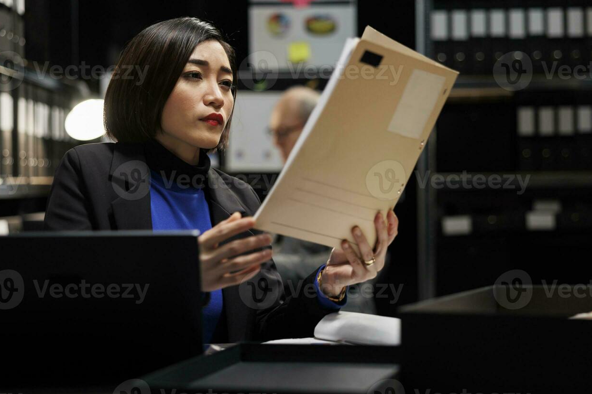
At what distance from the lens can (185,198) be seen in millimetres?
2947

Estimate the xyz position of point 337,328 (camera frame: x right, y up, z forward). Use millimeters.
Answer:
(64, -204, 2081)

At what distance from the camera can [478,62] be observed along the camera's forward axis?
628 centimetres

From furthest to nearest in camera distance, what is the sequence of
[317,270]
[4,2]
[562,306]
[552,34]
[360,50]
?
[552,34], [4,2], [317,270], [562,306], [360,50]

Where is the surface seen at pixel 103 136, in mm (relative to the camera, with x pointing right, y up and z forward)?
(-909, 285, 6348)

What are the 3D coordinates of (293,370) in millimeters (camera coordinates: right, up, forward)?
(-3, -219, 1696)

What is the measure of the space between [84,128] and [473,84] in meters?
1.88

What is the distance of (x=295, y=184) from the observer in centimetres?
182

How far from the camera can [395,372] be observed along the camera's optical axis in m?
1.65

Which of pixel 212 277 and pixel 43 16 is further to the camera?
pixel 43 16

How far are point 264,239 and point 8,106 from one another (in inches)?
144

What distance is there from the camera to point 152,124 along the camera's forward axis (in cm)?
289

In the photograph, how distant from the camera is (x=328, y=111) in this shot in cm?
174

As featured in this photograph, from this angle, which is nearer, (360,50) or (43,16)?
(360,50)

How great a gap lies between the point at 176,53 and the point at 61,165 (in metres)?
0.35

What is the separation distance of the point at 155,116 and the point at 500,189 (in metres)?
3.84

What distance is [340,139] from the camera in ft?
5.98

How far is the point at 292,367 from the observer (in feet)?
5.68

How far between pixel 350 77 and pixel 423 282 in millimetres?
4836

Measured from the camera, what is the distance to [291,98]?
18.9ft

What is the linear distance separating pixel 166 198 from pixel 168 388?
1455 mm

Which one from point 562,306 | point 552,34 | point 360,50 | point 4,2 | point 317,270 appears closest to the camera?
point 360,50
